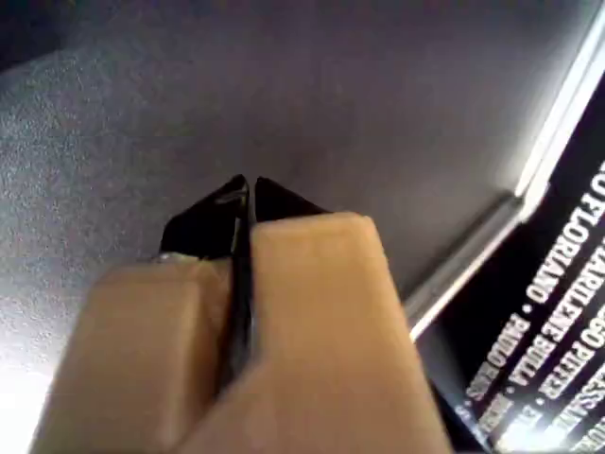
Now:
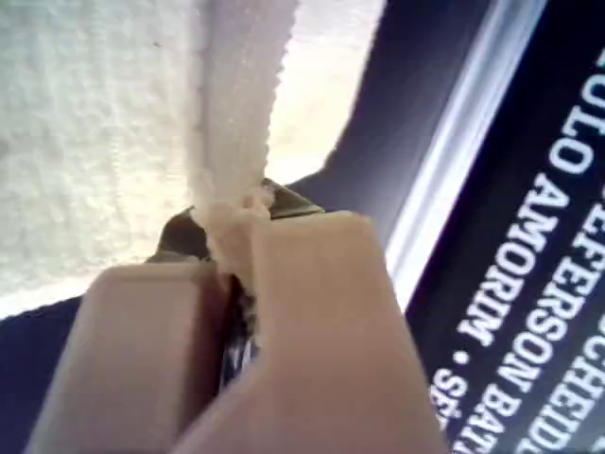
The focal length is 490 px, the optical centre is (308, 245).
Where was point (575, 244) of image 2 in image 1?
out of view
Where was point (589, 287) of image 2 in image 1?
out of view
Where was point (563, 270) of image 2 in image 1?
out of view
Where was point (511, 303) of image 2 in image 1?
out of view
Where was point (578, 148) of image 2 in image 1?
out of view
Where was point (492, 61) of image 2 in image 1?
out of view
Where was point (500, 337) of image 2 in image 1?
out of view
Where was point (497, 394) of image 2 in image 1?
out of view
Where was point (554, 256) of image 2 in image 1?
out of view
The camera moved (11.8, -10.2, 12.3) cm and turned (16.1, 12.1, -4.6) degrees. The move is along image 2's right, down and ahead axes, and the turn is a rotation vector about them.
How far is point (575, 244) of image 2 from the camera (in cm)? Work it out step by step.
Same point in image 1: out of view, so can't triangulate
Depth by eye ≈ 36.1 cm
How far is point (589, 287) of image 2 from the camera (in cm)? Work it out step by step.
Same point in image 1: out of view, so can't triangulate
Depth by eye ≈ 36.2 cm
